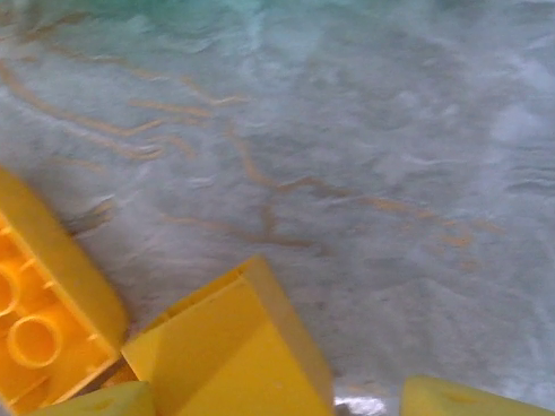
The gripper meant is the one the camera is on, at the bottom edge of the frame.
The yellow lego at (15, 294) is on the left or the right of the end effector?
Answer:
left
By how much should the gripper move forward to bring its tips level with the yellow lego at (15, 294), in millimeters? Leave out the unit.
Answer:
21
